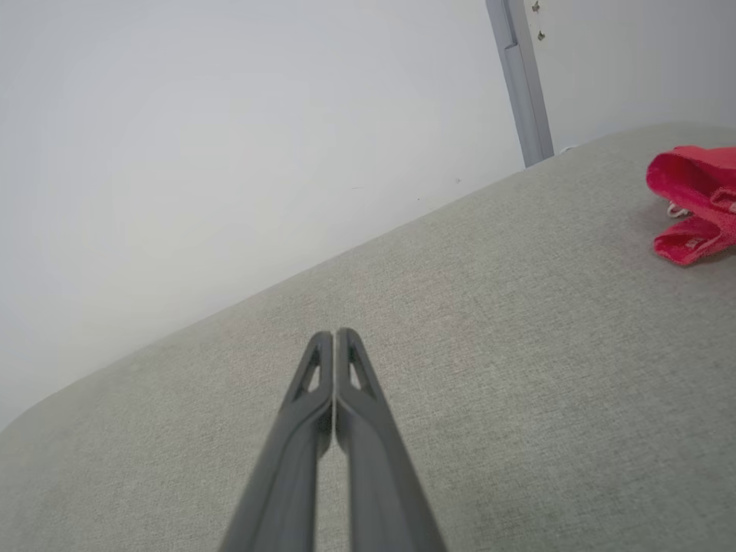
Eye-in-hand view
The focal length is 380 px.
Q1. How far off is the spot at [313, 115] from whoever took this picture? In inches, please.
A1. 21.5 in

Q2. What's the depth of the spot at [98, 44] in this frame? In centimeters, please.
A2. 45.4 cm

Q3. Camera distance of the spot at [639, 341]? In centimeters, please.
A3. 21.7 cm

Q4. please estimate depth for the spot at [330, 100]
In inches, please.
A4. 21.2 in

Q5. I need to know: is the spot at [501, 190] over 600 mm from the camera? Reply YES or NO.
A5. NO

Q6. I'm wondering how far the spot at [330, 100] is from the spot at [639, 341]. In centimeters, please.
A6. 47.4 cm

